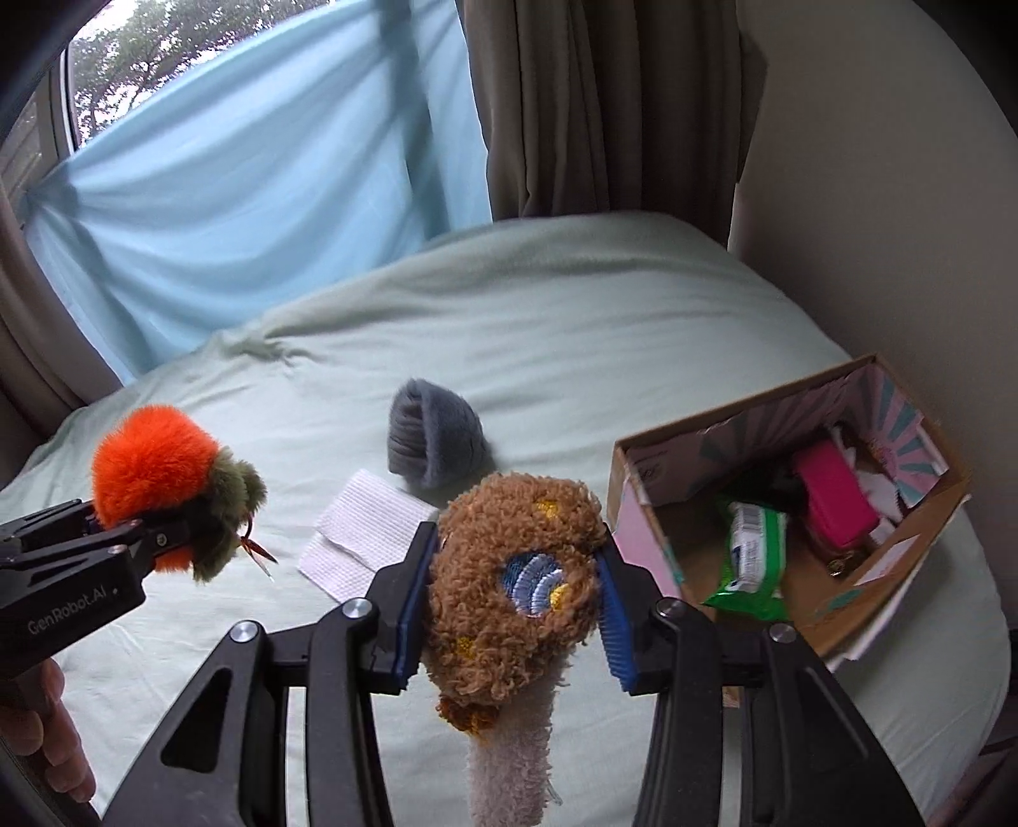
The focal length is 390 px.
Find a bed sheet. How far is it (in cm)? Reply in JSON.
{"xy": [588, 331], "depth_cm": 44.9}
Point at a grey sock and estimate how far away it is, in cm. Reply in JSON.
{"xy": [436, 437], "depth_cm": 31.2}
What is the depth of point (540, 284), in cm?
51.9
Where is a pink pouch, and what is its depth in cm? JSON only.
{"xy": [839, 515], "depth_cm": 22.0}
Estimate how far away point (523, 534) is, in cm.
9.4
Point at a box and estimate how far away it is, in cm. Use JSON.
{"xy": [669, 472], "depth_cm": 25.9}
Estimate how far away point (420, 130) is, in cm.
62.0
